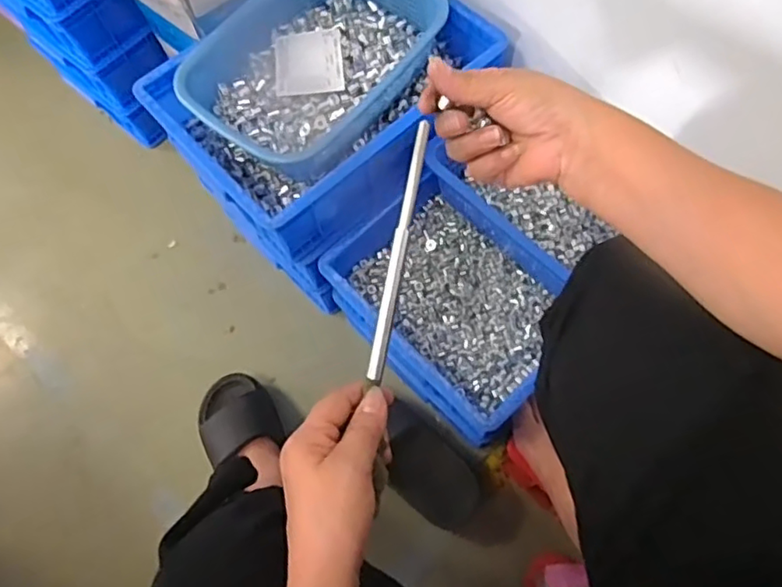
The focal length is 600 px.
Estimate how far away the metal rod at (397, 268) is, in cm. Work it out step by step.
Opposite edges: (426, 118), (372, 385)
True size ≈ 18.8 cm
Size in pixels = √((426 - 372)² + (385 - 118)²) = 272 px
Depth = focal length × true size / size in pixels = 600 × 18.8 / 272 = 41.5 cm
